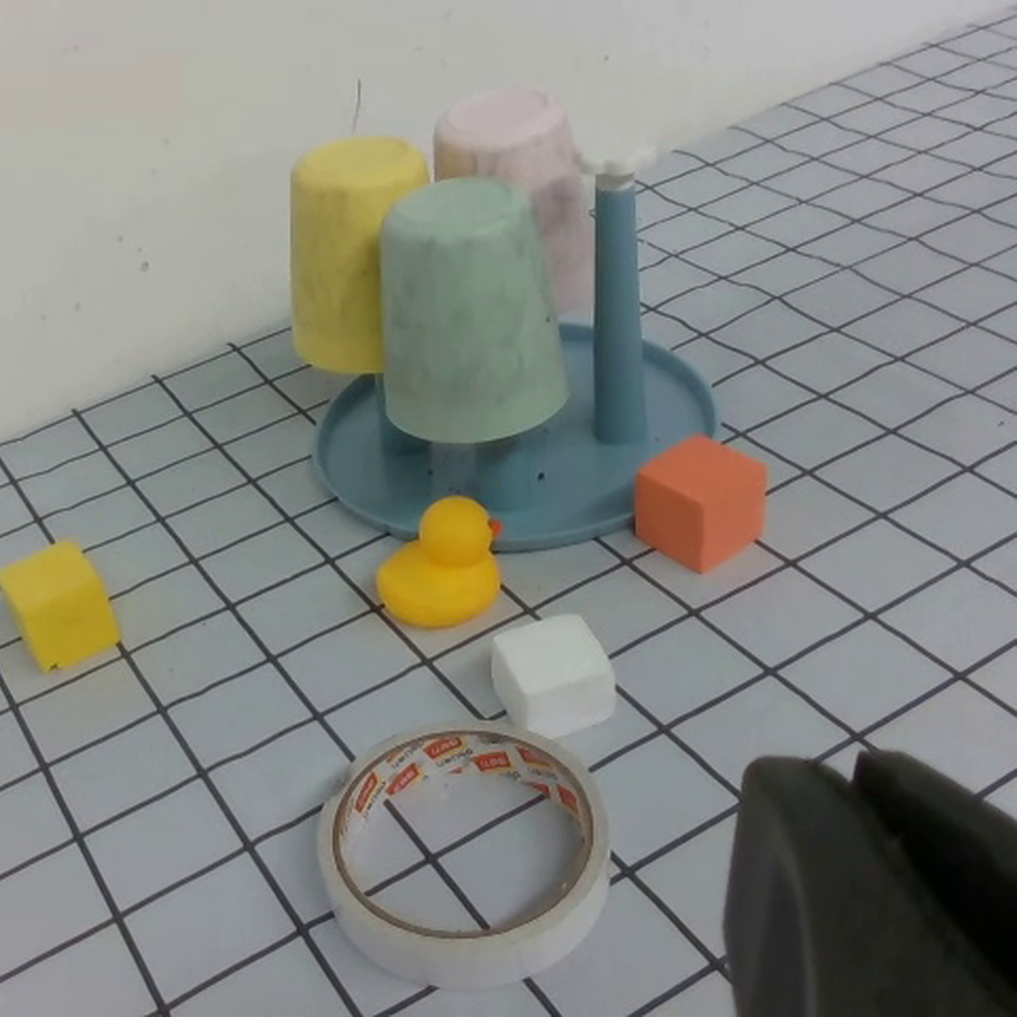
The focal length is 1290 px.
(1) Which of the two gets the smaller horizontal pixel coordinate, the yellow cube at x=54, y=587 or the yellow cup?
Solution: the yellow cube
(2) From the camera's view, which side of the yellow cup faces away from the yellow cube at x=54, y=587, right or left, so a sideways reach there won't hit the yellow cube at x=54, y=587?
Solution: right
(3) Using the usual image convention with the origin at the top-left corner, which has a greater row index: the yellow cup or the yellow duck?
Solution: the yellow duck
